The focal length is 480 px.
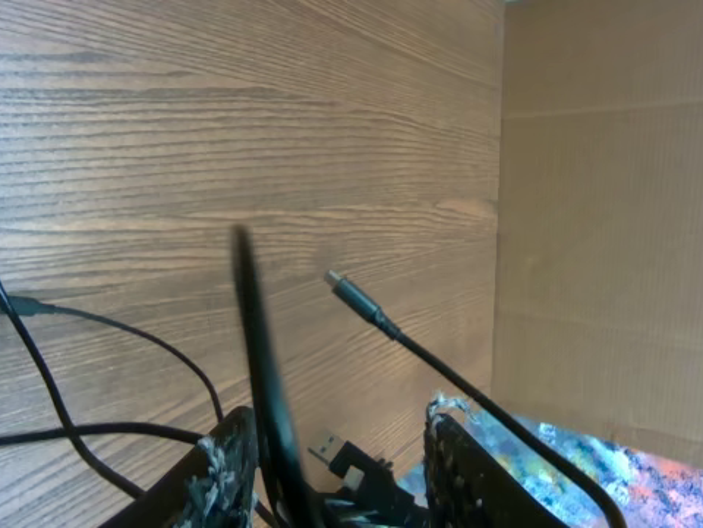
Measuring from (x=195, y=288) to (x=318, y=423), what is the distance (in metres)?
0.250

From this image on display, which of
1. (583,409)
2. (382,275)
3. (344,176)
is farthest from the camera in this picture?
(583,409)

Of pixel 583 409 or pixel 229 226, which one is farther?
pixel 583 409

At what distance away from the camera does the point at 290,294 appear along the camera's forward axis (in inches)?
20.46

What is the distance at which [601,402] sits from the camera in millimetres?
884

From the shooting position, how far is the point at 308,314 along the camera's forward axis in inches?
21.42

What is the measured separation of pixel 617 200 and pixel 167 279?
29.89 inches

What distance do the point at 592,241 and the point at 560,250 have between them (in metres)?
0.059

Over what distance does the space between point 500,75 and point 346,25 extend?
463 mm

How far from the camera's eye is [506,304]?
3.196ft

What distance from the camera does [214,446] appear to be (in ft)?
0.241

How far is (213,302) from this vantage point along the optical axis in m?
0.441

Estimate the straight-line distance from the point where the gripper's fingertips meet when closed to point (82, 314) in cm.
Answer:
32.3

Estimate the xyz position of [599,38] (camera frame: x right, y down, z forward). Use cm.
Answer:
(42.6, -38.6, 81.3)

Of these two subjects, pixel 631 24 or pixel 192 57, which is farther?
pixel 631 24

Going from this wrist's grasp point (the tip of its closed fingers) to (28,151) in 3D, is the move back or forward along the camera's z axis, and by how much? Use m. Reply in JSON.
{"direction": "forward", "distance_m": 0.219}

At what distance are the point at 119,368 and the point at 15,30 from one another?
248 mm

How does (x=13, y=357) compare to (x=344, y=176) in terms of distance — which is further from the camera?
(x=344, y=176)

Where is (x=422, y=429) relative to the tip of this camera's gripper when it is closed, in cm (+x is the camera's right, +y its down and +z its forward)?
(11.9, 23.9, 69.1)

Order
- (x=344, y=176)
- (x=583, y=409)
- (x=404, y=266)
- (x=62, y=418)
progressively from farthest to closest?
(x=583, y=409), (x=404, y=266), (x=344, y=176), (x=62, y=418)

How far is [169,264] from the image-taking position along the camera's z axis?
1.321 ft

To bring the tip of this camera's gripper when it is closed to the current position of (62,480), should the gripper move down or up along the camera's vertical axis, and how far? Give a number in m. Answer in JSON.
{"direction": "down", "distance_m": 0.127}

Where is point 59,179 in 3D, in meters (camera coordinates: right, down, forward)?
(-0.205, -0.059, 0.330)

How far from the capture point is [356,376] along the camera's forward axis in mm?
627

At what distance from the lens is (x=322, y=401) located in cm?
57.7

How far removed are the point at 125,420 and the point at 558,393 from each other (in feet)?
2.670

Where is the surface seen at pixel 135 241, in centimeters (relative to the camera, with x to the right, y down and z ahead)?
(-17.3, -1.8, 37.8)
